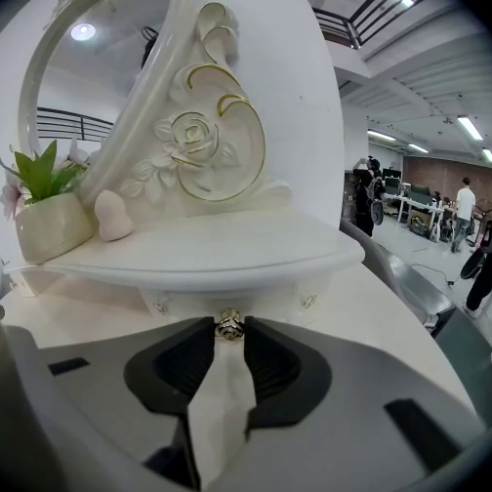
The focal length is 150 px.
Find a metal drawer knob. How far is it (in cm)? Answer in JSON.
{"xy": [227, 326], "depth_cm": 8.7}
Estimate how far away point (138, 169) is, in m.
0.17
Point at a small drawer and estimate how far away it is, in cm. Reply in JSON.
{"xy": [240, 294], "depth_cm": 9.3}
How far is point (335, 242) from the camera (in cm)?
9.0
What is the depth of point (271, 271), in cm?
7.4
